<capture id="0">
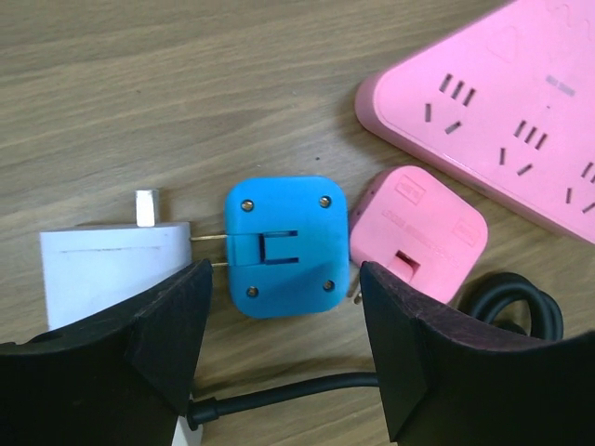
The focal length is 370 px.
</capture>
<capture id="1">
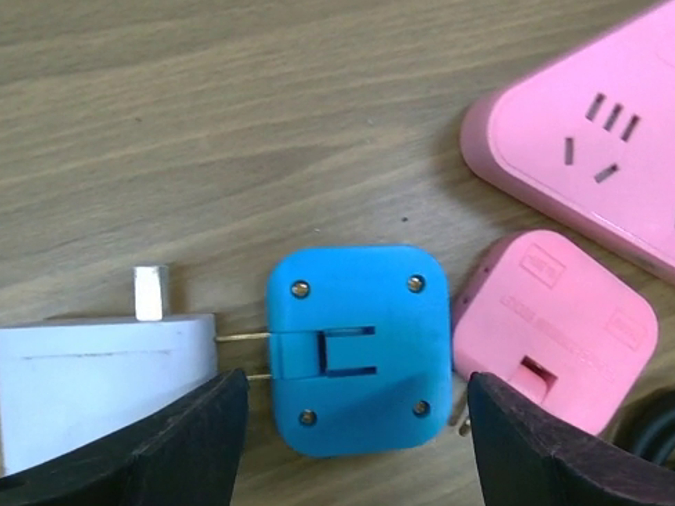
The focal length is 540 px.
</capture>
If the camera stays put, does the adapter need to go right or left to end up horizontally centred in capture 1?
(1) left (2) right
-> (1)
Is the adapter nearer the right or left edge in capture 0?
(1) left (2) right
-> (2)
